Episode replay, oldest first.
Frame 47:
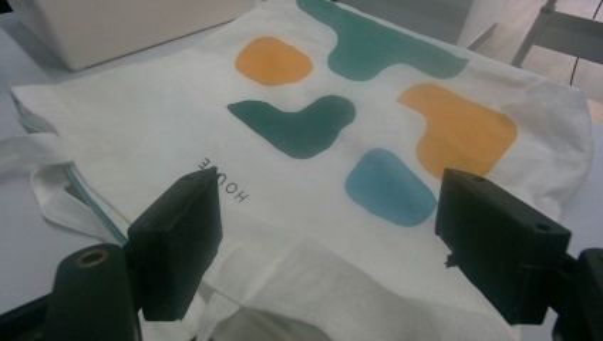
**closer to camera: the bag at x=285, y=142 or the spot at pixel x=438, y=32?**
The bag at x=285, y=142 sits closer.

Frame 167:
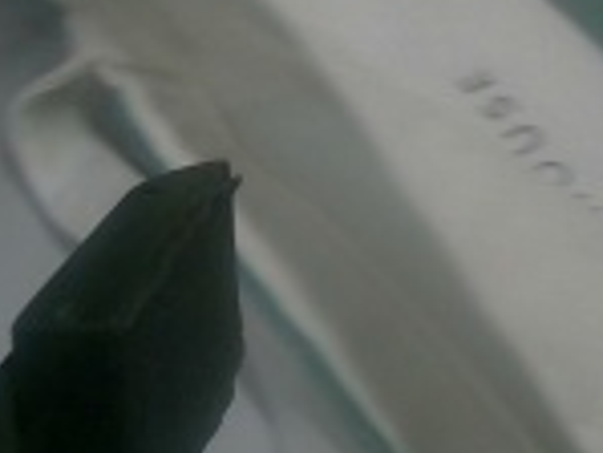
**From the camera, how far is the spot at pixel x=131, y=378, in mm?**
Roughly 70 mm.

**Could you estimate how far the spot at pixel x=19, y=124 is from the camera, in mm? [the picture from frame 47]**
It's about 285 mm away.

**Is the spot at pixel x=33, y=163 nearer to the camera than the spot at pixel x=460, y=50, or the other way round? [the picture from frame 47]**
The spot at pixel x=33, y=163 is nearer.

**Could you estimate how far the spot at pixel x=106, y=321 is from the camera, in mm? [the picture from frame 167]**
About 69 mm.

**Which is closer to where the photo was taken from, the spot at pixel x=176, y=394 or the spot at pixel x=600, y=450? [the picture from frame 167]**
I'd say the spot at pixel x=176, y=394.

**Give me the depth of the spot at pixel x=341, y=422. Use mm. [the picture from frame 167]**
It's about 193 mm away.

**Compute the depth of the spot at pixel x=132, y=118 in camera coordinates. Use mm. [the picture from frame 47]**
Roughly 282 mm.

